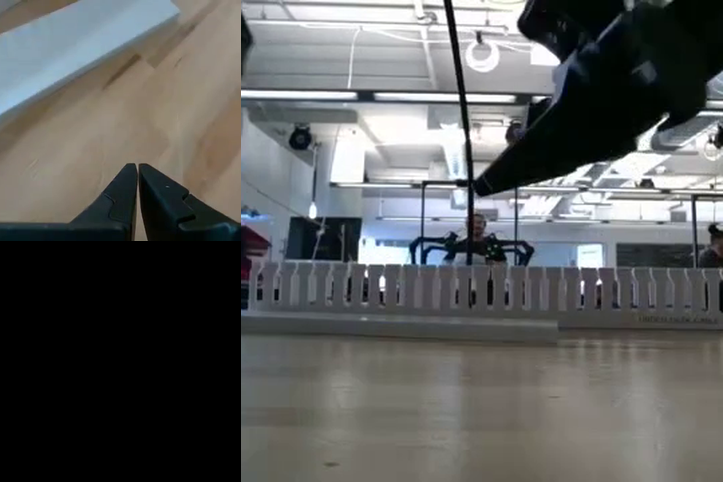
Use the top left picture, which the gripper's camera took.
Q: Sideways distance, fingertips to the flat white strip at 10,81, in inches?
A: 3 in to the left.
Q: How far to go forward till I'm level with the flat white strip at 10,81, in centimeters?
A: Around 6 cm.
